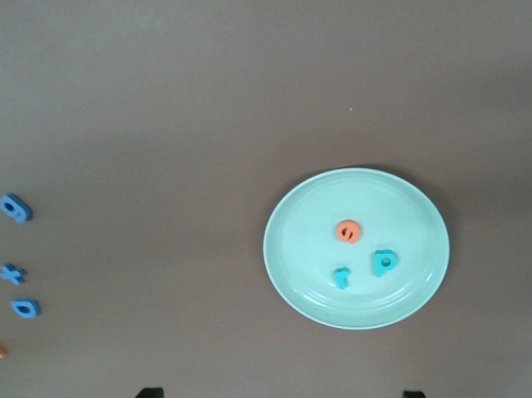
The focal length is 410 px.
> In the photo, does the blue plus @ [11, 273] lie right or left of the blue plate @ [392, 270]?
left
> With an aperture of 10 cm, is the gripper wide enough for the blue plate @ [392, 270]?
no
